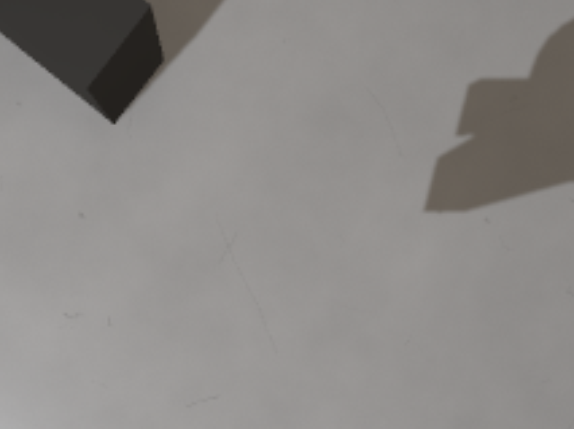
Query: Assess if the spot at 454,195 is at a larger distance from the camera than the spot at 82,44. Return a boolean.
Result: True
Query: Give me the depth of the spot at 526,58.
Result: 24.6 centimetres.
Query: In this picture, how far from the camera is the spot at 499,333?
Result: 23.6 centimetres.
